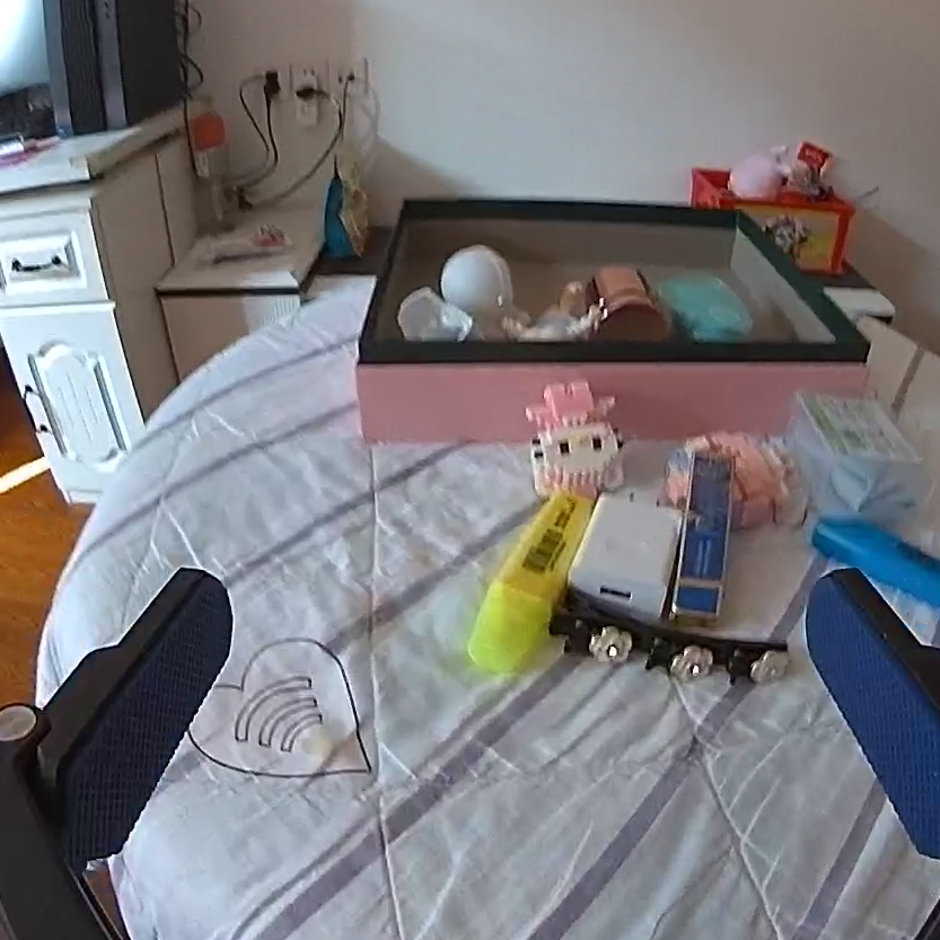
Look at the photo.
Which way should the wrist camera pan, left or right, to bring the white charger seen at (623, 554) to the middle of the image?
right
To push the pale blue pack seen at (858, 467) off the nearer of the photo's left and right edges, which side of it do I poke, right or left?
left
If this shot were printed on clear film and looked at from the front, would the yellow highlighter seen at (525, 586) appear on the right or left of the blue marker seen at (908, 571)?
left
